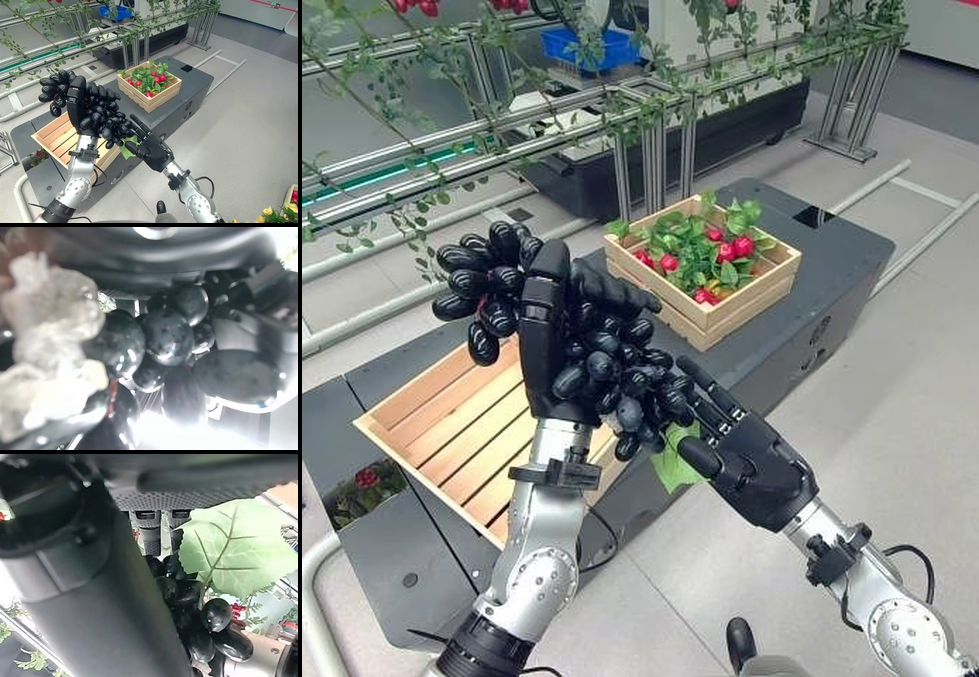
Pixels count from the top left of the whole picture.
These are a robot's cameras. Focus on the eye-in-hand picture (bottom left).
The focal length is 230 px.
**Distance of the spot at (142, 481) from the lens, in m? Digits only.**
0.062

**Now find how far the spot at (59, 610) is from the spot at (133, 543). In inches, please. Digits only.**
1.1

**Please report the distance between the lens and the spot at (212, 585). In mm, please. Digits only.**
176

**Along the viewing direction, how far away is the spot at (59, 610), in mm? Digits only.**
62

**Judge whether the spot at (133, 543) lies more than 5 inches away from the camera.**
No

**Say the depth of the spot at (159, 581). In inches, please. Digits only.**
6.6

